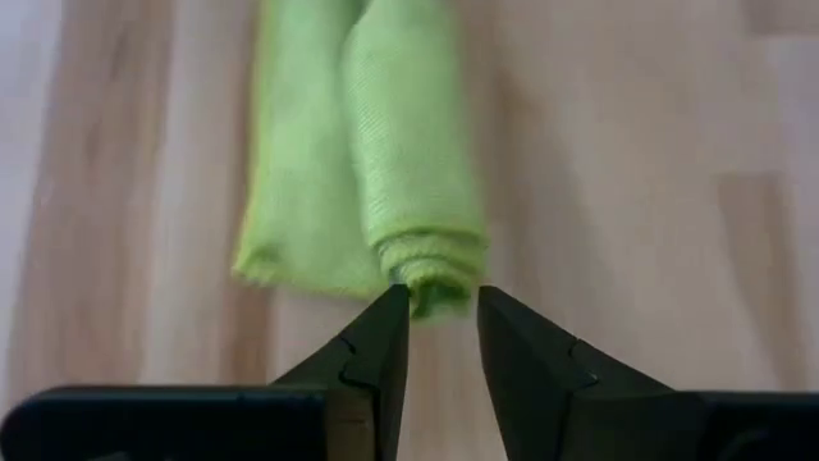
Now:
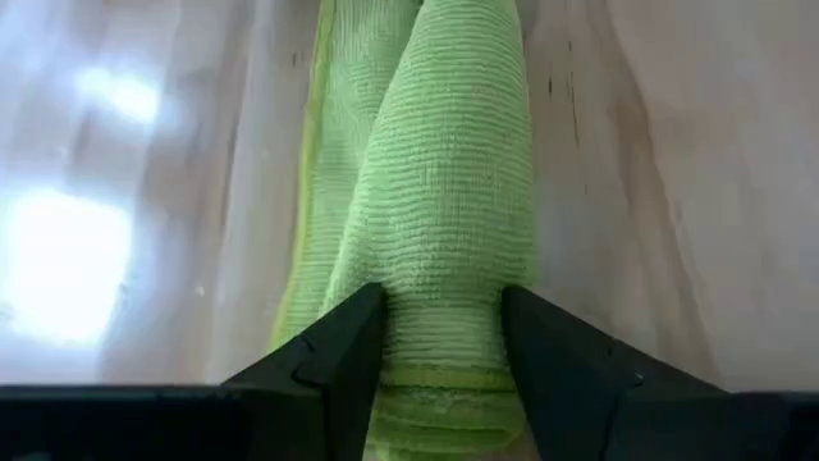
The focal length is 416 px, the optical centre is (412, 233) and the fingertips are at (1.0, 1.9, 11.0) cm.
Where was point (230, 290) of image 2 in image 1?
[173, 200]
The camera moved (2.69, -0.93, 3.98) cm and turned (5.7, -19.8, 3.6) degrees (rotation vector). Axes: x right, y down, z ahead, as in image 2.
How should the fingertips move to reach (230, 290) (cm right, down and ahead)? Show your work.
Same point in image 1: (173, 200)
Lens distortion: small
Without the rotation = (173, 200) rotated by (-5.7, 19.8, -3.6) degrees = (338, 252)
Shift in x = 338 - 230 = 108 px
Pixels from centre = 338 - 412 = -74 px
Depth = (focal length × move right - pixels from centre × move ahead) / shift = (416 × 2.69 - (-74) × 3.98) / 108 = (1119.04 - (-294.52)) / 108 = 1413.56 / 108 = 13.1 cm
Right of the camera = (x - centre x) × depth / focal length = (230 - 412) × 13.1 / 416 = -5.7 cm
Down from the camera = (y - centre y) × depth / focal length = (290 - 233) × 13.1 / 416 = 1.8 cm
Offset = (right, down, depth) - fingertips = (-5.7, 1.8, 13.1) - (1.0, 1.9, 11.0) = (-6.7, -0.1, 2.1) cm
Would the fingertips close on that exact spot? no
